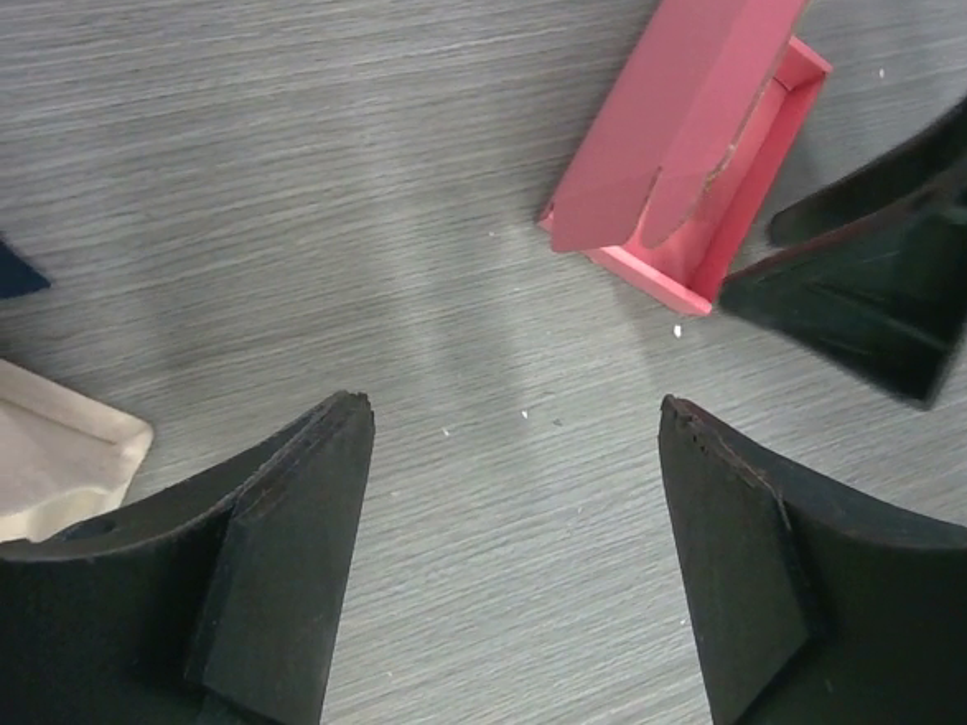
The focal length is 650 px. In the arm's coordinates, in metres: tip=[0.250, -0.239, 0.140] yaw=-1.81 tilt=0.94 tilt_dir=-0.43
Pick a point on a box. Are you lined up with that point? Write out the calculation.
Box: pixel (709, 132)
Going straight down, the gripper lands at: (441, 388)
Gap right in the picture ≈ 0.058 m
Gap up in the picture ≈ 0.074 m
Picture right, in the arm's axes = (cos(yaw), sin(yaw)) = (cos(-1.81), sin(-1.81)) = (-0.237, -0.972)
Picture up, in the arm's axes = (-sin(yaw), cos(yaw)) = (0.972, -0.237)
Move = gap right × picture right + gap up × picture up = 0.058 × (-0.237, -0.972) + 0.074 × (0.972, -0.237) = (0.058, -0.074) m
Goal = tip + move = (0.250, -0.239) + (0.058, -0.074) = (0.308, -0.313) m
Length of the move = √(0.058² + (-0.074)²) = 0.094 m
Lined up (within 0.02 m)? 0.094 ≥ 0.02, so no
